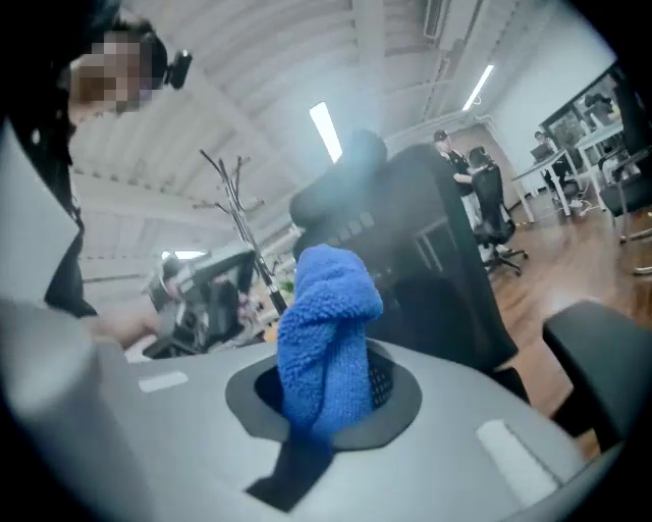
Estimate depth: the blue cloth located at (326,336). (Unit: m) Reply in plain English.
The estimated depth of the blue cloth located at (326,336) from the camera is 0.063 meters.
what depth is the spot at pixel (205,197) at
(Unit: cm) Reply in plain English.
From the viewpoint of this photo, the spot at pixel (205,197) is 206.1 centimeters away.
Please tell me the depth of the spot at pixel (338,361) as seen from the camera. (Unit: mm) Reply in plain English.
The camera is separated from the spot at pixel (338,361) by 63 millimeters.
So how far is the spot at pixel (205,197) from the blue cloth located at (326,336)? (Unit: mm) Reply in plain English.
Measured point to point, the spot at pixel (205,197) and the blue cloth located at (326,336) are 3035 millimeters apart.
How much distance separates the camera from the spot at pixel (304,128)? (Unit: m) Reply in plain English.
The estimated depth of the spot at pixel (304,128) from the camera is 1.860 meters.
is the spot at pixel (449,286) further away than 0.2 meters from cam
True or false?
true
